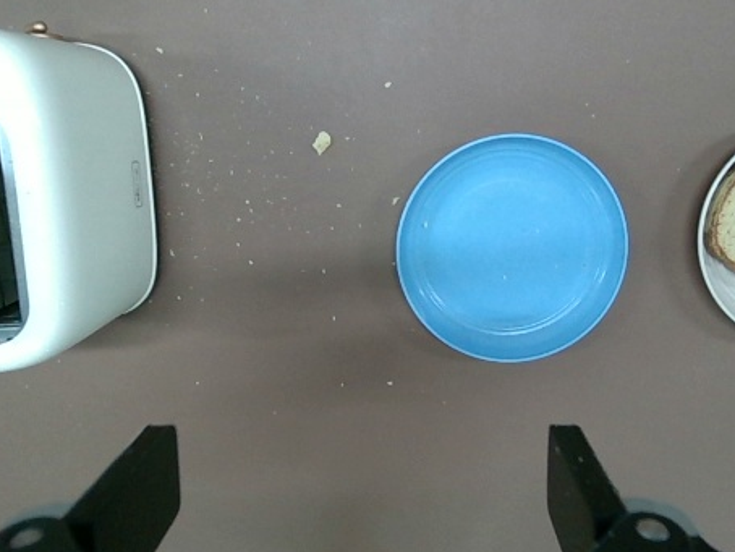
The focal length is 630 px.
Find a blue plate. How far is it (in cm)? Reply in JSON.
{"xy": [514, 243], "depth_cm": 55.1}
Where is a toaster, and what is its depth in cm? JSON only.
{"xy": [31, 117], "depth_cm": 38.2}
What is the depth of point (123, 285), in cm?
48.3
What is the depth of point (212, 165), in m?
0.545
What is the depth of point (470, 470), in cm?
58.5
